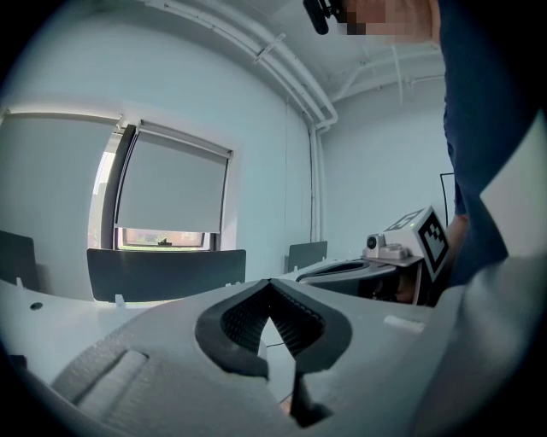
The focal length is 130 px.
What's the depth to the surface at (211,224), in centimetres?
about 91.6 cm
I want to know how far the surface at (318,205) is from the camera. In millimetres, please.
about 1595 mm
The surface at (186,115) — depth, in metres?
about 0.621 m
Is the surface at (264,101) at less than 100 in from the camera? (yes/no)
yes
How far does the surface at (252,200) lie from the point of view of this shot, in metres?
about 0.951 m
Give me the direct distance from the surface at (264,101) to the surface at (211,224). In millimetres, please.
about 1376 mm
